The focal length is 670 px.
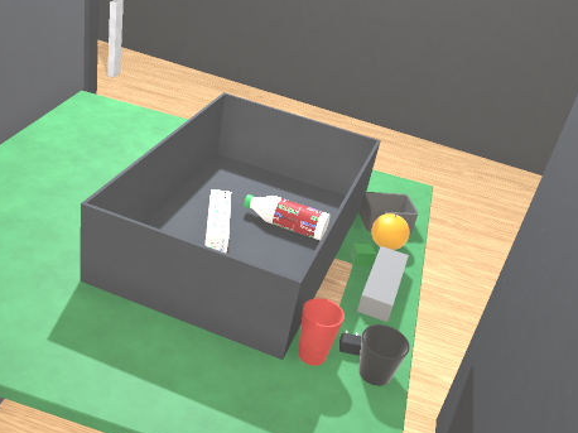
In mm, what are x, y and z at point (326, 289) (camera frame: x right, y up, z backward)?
(73, -145, -1318)

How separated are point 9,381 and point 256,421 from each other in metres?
0.378

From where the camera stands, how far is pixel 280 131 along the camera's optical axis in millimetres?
1610

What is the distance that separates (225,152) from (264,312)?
0.679m

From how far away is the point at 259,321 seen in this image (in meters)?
1.117

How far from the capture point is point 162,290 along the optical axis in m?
1.158

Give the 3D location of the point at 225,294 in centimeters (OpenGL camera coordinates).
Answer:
(-10.7, -13.1, -111.4)

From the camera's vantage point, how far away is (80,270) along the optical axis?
120.2 cm

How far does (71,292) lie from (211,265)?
28.3 centimetres

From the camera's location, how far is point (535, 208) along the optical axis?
1668mm

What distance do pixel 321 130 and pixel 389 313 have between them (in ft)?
1.670

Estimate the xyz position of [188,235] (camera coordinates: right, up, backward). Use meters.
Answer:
(-0.209, -0.040, -1.386)

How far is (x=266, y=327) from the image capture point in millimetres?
1118

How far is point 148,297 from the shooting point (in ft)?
3.860

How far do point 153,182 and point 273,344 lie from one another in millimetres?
451

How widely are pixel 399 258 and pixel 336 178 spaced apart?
1.041 ft

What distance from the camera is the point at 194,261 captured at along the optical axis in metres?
1.101

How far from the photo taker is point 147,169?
1.320 m
